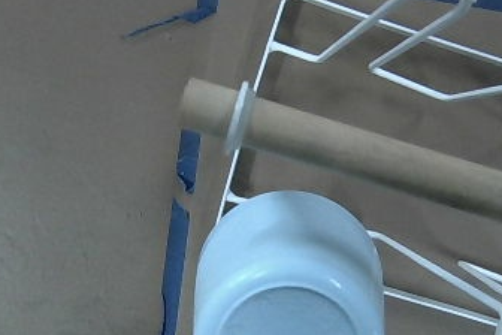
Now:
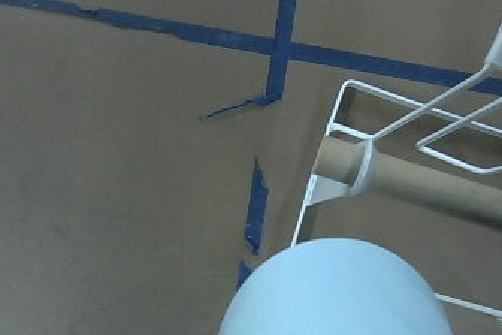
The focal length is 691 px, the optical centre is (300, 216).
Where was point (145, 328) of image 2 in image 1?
[71, 274]
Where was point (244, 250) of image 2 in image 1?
[176, 188]
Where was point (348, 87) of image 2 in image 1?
out of view
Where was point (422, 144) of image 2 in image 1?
[375, 65]
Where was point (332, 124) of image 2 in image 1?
[271, 44]
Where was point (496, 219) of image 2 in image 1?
[406, 181]
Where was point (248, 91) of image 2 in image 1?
[176, 5]
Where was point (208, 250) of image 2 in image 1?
[136, 189]
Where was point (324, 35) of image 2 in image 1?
out of view
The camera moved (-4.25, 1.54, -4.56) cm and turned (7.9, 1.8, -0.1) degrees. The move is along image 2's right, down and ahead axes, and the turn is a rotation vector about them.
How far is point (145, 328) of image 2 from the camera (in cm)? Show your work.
Same point in image 1: (71, 274)
Lens distortion: small
With the camera's turn undone = (71, 274) rotated by (-7.9, -1.8, 0.1) degrees = (41, 372)
Shift in x = 41 - 145 = -104 px
Pixels from centre = 41 - 300 = -259 px
Depth = (focal length * move right - pixels from centre * move ahead) / shift = (691 * (-4.25) - (-259) * (-4.56)) / (-104) = (-2936.75 - 1181.04) / (-104) = -4117.79 / (-104) = 39.6 cm
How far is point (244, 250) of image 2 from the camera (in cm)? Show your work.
Same point in image 1: (176, 188)
Lens distortion: small
With the camera's turn undone = (176, 188) rotated by (-7.9, -1.8, 0.1) degrees = (153, 283)
Shift in x = 153 - 244 = -91 px
Pixels from centre = 153 - 300 = -147 px
Depth = (focal length * move right - pixels from centre * move ahead) / shift = (691 * (-4.25) - (-147) * (-4.56)) / (-91) = (-2936.75 - 670.32) / (-91) = -3607.07 / (-91) = 39.6 cm
